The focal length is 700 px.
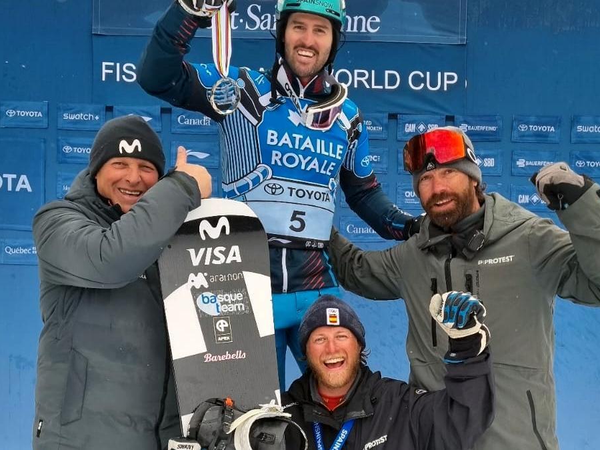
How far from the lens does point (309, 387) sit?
229 centimetres

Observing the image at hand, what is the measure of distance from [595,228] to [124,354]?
139cm

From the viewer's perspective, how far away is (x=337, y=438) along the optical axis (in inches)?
85.7

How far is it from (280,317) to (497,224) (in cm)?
82

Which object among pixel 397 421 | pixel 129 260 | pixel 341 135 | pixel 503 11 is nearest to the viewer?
pixel 129 260

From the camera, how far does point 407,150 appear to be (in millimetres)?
2456

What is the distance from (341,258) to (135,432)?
1.10 meters

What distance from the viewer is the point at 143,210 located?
185 centimetres

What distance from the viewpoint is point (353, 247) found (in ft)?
9.17

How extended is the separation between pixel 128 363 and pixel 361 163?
128 cm

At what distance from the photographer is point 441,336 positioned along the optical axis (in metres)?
2.30

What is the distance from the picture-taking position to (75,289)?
2010 millimetres

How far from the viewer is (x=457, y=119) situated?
4.33m

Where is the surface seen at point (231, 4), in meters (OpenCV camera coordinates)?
(-0.22, -0.71, 2.24)

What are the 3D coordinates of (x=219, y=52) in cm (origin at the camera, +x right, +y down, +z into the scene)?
(-27, -57, 230)

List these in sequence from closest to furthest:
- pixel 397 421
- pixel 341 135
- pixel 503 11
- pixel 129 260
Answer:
pixel 129 260 < pixel 397 421 < pixel 341 135 < pixel 503 11

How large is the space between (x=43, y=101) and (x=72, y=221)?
2.67 metres

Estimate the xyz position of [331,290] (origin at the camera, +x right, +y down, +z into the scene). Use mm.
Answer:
(119, 246, 2621)

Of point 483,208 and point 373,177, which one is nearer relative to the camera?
point 483,208

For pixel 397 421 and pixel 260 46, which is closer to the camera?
pixel 397 421

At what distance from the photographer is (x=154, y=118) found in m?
4.32

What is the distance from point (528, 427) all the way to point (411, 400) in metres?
0.38
